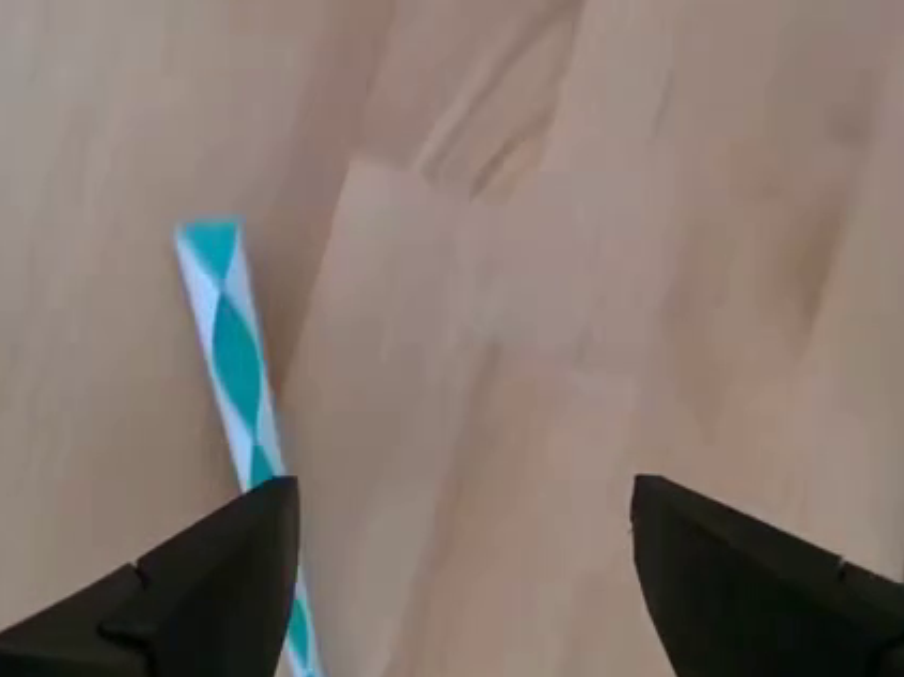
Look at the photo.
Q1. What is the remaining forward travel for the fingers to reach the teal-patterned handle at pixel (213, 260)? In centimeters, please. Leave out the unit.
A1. 6.1

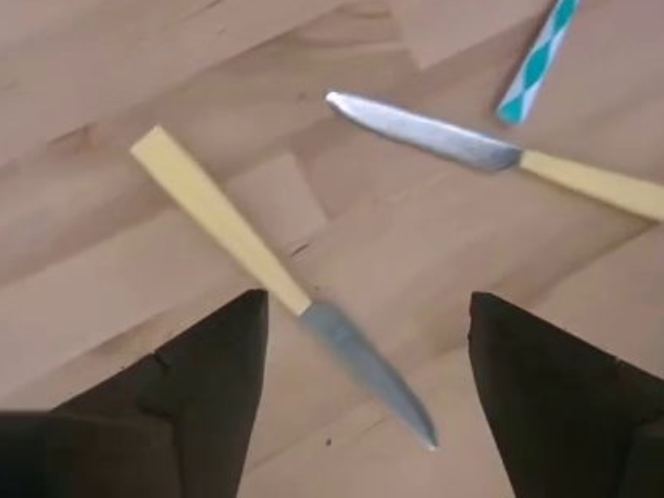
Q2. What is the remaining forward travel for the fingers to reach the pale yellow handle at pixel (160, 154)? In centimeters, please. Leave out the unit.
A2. 13.3

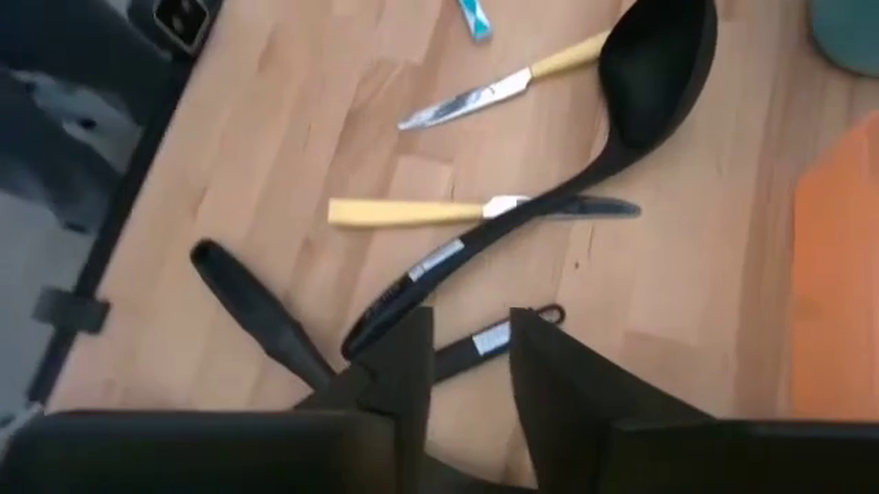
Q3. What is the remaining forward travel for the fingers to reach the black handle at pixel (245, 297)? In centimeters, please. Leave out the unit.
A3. 17.2

